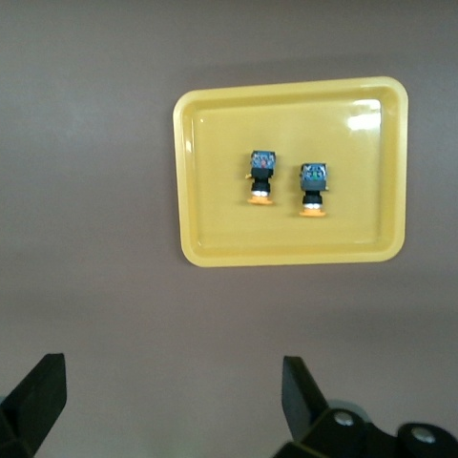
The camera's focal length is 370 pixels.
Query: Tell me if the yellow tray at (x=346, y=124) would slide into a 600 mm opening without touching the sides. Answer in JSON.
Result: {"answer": true}
